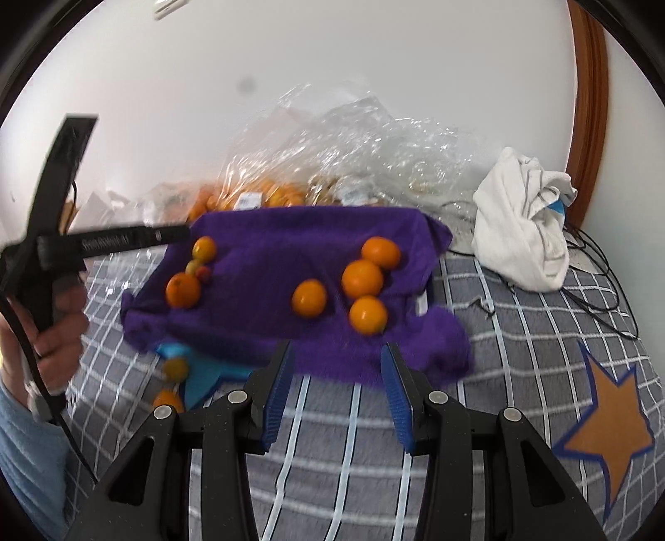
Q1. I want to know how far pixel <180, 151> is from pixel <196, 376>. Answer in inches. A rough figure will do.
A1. 19

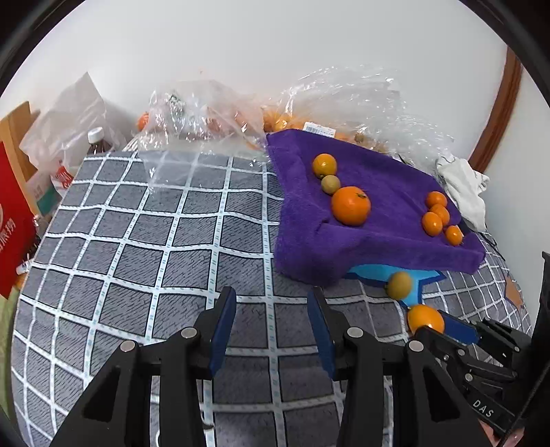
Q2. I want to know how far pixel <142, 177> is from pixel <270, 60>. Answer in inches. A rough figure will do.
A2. 13

